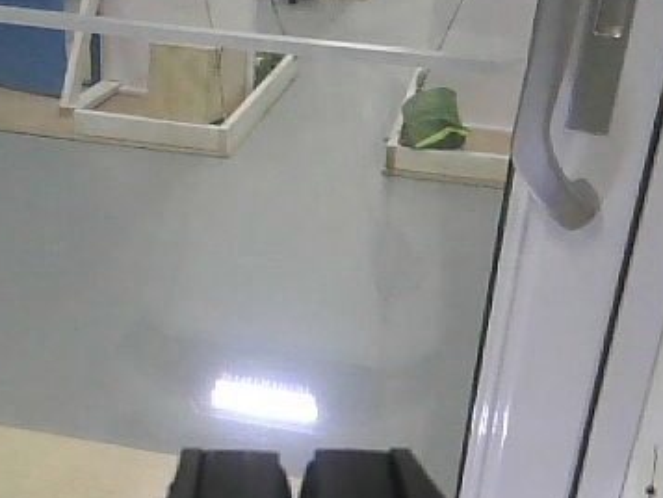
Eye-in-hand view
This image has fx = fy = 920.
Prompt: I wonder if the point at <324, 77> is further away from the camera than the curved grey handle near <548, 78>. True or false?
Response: true

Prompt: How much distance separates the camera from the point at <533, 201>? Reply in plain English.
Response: The estimated depth of the point at <533, 201> from the camera is 61.8 cm.

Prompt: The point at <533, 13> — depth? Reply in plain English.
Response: From the viewpoint of this photo, the point at <533, 13> is 53.7 cm away.

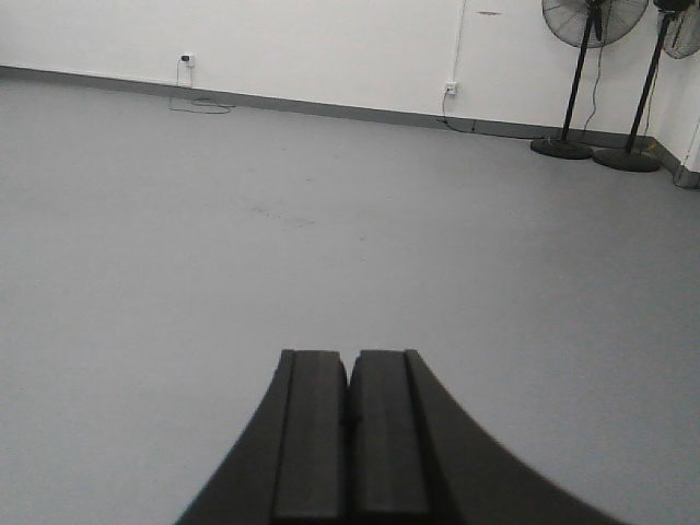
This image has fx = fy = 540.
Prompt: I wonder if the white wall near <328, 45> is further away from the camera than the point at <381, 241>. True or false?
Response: true

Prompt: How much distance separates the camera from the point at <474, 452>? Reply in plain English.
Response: The estimated depth of the point at <474, 452> from the camera is 9.7 cm.

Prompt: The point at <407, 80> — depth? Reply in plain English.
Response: From the viewpoint of this photo, the point at <407, 80> is 401.2 cm away.

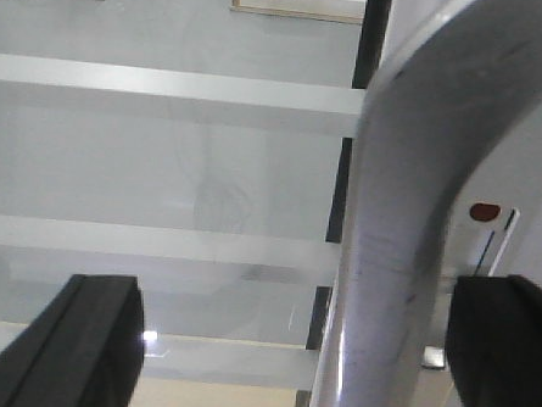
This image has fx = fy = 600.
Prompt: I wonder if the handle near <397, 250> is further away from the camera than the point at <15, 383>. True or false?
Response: true

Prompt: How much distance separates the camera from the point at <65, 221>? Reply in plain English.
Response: The estimated depth of the point at <65, 221> from the camera is 22.1 cm.

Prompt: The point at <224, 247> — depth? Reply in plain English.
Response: From the viewpoint of this photo, the point at <224, 247> is 22.2 cm away.

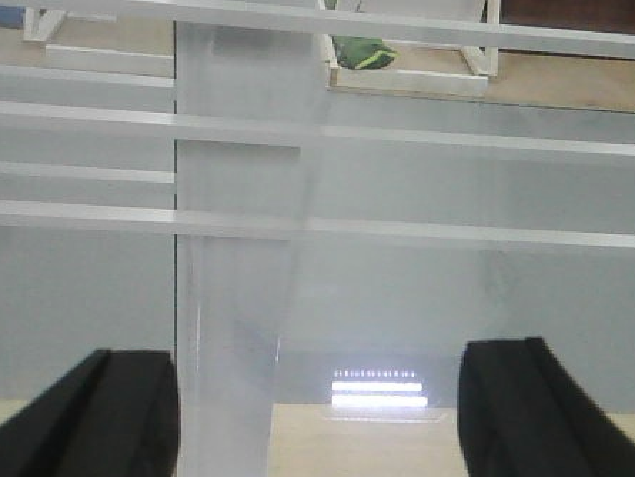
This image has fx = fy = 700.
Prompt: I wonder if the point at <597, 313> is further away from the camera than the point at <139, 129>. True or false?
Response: true

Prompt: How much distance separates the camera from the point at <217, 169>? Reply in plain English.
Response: The estimated depth of the point at <217, 169> from the camera is 41.2 cm.

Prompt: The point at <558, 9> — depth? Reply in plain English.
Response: From the viewpoint of this photo, the point at <558, 9> is 36.5 cm away.

